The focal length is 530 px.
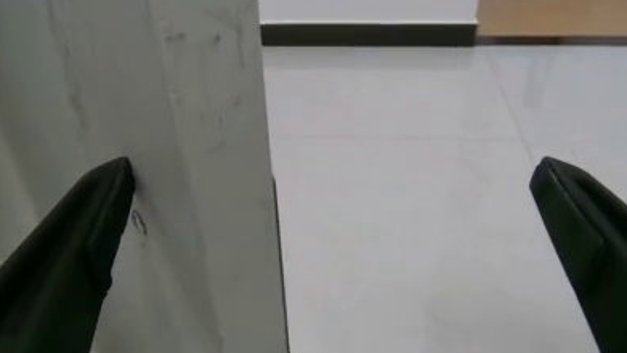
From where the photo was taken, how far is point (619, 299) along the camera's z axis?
9.4cm

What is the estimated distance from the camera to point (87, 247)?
0.10 meters

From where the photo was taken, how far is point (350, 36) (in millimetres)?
1580

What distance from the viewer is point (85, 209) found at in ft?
0.35

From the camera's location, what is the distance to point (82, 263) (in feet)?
0.33

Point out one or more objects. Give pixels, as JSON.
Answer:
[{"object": "cabinet door", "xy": [175, 76]}]

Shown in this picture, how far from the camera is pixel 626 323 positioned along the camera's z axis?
0.09 meters
